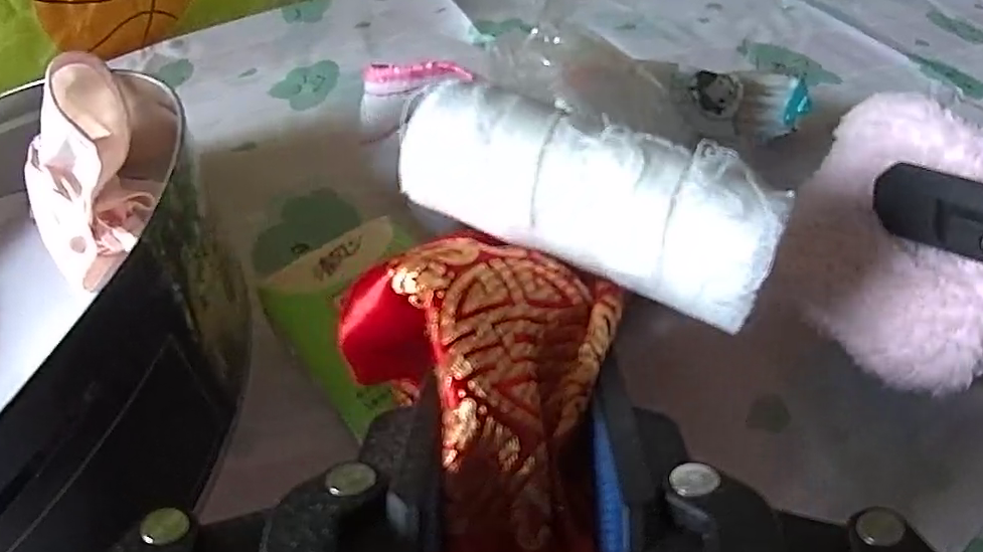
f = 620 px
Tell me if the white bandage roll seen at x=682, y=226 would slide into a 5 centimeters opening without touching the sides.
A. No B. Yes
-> B
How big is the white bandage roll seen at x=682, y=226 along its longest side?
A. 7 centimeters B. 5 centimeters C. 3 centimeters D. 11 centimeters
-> A
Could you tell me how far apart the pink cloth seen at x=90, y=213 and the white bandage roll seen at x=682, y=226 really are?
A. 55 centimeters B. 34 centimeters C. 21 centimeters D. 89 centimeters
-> C
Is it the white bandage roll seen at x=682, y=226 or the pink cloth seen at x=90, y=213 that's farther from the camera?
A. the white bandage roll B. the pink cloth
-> B
